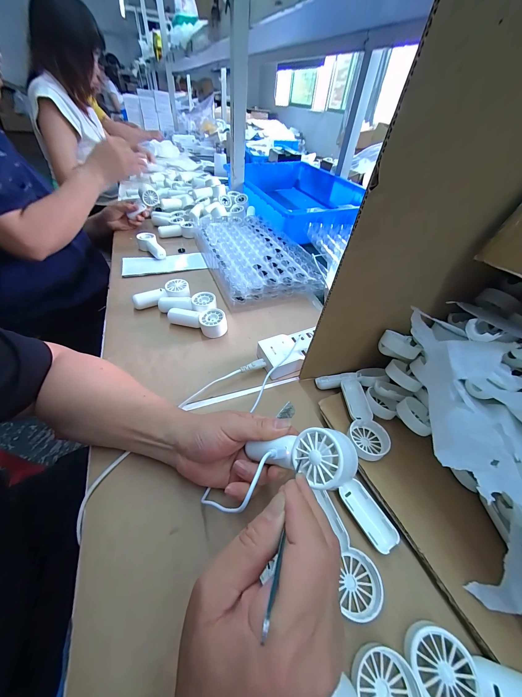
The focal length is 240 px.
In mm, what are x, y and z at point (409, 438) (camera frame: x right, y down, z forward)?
(200, 122, 328)

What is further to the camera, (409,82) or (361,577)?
(361,577)

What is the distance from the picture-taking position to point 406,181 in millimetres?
204

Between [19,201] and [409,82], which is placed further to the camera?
[19,201]

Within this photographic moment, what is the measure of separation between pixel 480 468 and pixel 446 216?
0.232 meters

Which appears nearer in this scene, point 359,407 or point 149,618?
point 149,618

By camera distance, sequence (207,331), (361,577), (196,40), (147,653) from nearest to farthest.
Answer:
(147,653)
(361,577)
(207,331)
(196,40)

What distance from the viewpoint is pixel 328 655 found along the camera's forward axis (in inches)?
4.30

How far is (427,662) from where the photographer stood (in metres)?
0.189

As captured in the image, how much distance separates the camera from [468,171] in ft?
0.689

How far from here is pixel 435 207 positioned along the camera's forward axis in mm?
232

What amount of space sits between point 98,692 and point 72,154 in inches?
52.91

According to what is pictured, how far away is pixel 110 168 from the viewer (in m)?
0.609

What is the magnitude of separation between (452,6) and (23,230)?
68.8 centimetres

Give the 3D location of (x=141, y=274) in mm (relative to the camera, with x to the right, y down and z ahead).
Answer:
(-276, -172, 565)

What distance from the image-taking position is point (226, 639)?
11.3 centimetres

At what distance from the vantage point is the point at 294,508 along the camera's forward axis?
0.467 ft

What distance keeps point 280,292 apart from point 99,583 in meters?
0.483

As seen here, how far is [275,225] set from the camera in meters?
0.705

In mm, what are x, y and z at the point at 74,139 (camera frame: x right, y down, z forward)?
(-672, -751, 876)

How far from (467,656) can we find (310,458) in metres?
0.189

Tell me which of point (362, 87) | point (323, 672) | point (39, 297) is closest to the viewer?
point (323, 672)

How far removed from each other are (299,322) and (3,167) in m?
0.645
